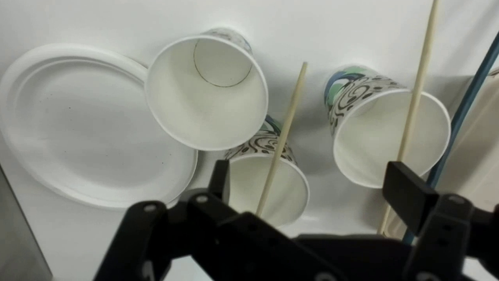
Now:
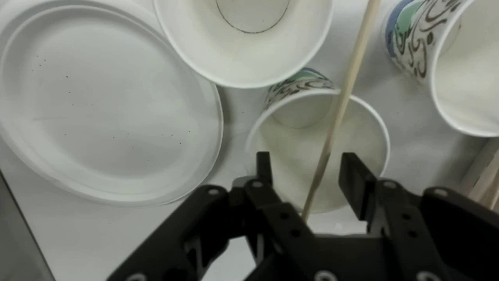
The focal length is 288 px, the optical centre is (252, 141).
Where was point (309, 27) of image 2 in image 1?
[256, 106]
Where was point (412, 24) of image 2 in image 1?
[333, 103]
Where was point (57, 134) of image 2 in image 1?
[58, 151]
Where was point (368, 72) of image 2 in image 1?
[313, 119]
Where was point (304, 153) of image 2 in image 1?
[259, 181]
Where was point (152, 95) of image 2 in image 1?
[140, 126]
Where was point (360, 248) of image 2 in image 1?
on the gripper
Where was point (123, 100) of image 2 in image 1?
[115, 128]
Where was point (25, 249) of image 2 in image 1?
[22, 242]
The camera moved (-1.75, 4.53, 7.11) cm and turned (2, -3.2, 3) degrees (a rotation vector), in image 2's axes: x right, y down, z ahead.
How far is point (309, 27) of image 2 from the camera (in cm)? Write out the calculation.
Match in image 1: (256, 106)
Lens distortion: small
Without the rotation = (256, 106) rotated by (-2, 3.2, -3) degrees = (270, 116)
Disparity in y = 116 - 27 = 89 px
Pixels from centre = 116 - 141 = -25 px
Depth = (focal length * move down - pixels from centre * move ahead) / disparity = (288 * 4.53 - (-25) * 7.11) / 89 = (1304.64 - (-177.75)) / 89 = 1482.39 / 89 = 16.7 cm
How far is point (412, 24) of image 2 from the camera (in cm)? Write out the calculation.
Match in image 1: (333, 103)
Lens distortion: small
Without the rotation = (333, 103) rotated by (-2, 3.2, -3) degrees = (348, 108)
Disparity in y = 108 - 24 = 84 px
Pixels from centre = 108 - 141 = -33 px
Depth = (focal length * move down - pixels from centre * move ahead) / disparity = (288 * 4.53 - (-33) * 7.11) / 84 = (1304.64 - (-234.63)) / 84 = 1539.27 / 84 = 18.3 cm
